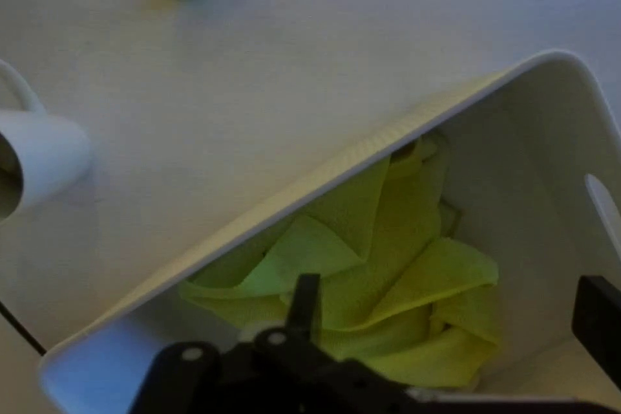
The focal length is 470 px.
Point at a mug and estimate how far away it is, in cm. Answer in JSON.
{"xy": [17, 151], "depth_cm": 30.4}
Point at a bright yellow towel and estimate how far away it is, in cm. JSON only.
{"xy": [408, 298], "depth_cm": 36.6}
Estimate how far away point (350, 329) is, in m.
0.366
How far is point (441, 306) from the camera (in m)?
0.378
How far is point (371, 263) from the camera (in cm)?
37.0
